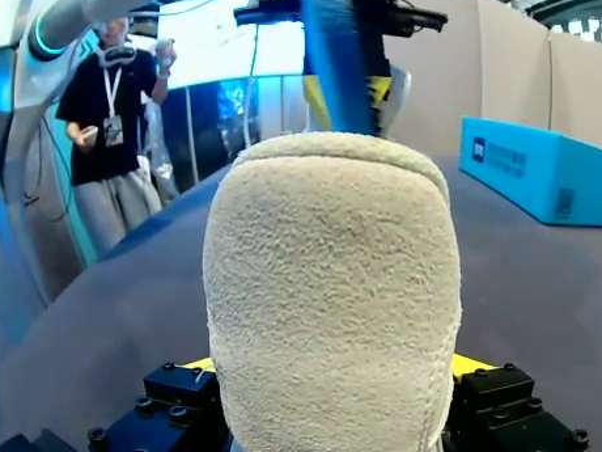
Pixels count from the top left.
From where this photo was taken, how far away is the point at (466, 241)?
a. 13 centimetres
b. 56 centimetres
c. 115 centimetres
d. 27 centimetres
d

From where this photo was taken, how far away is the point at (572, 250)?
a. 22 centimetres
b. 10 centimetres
a

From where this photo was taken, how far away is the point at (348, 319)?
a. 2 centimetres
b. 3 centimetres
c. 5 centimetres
c

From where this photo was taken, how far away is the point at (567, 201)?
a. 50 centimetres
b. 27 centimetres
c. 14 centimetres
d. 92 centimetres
b

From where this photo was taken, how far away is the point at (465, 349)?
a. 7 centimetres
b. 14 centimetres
b

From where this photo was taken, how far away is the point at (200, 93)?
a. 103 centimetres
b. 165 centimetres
b

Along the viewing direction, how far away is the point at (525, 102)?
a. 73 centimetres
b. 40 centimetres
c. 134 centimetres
c

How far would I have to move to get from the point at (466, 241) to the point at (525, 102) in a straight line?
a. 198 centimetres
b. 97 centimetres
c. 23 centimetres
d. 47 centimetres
a

